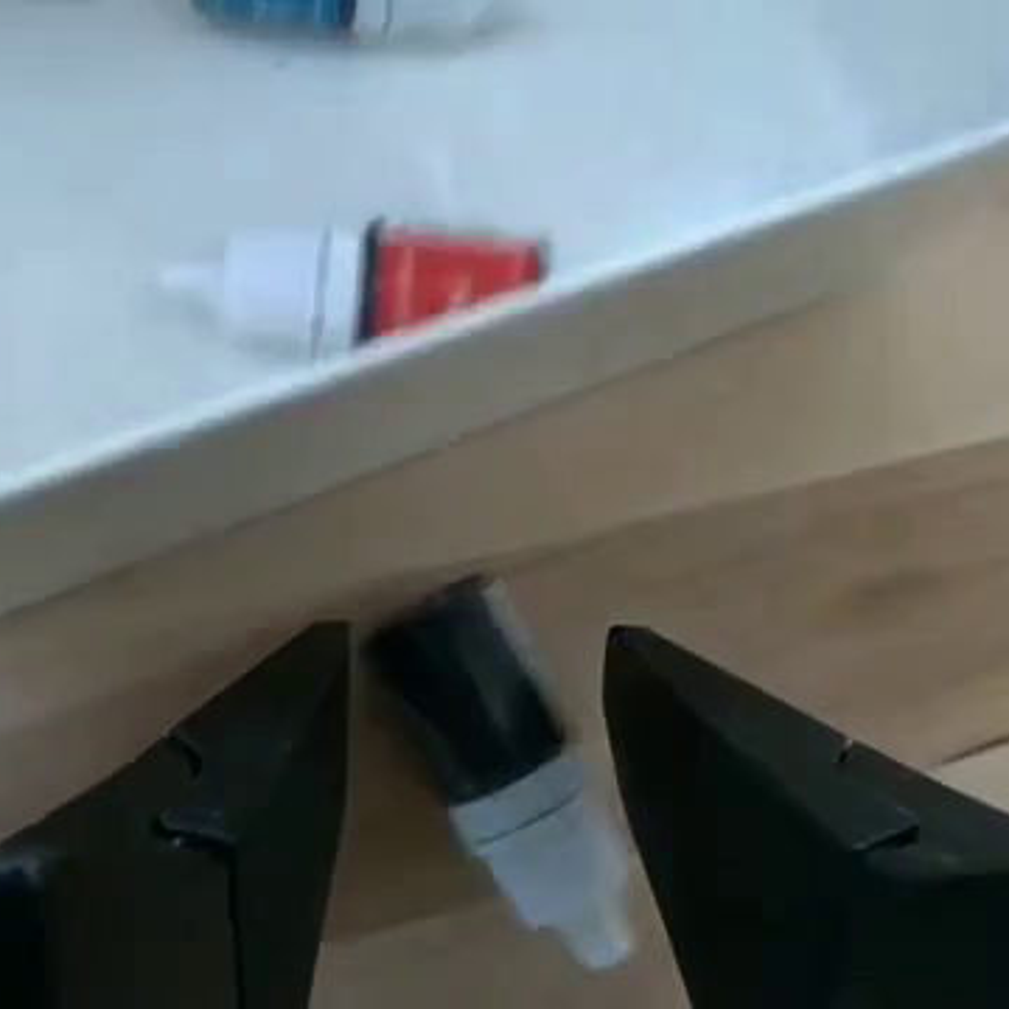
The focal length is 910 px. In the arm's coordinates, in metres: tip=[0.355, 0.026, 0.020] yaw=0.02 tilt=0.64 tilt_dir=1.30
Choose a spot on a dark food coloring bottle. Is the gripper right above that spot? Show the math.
Dark food coloring bottle: pixel (480, 735)
Where the gripper would land: (493, 671)
Gap right in the image: about -0.002 m
Gap up in the image: about -0.008 m
Image right, in the arm's axes = (cos(yaw), sin(yaw)) = (cos(0.02), sin(0.02)) = (1.000, 0.020)
Image up, in the arm's axes = (-sin(yaw), cos(yaw)) = (-0.020, 1.000)
Move = gap right * image right + gap up * image up = -0.002 * (1.000, 0.020) + (-0.008) * (-0.020, 1.000) = (-0.002, -0.008) m
New position = tip + move = (0.355, 0.026) + (-0.002, -0.008) = (0.353, 0.018) m
Length of the move = sqrt((-0.002)^2 + (-0.008)^2) = 0.008 m
Lined up (within 0.02 m)? 0.008 < 0.02, so yes
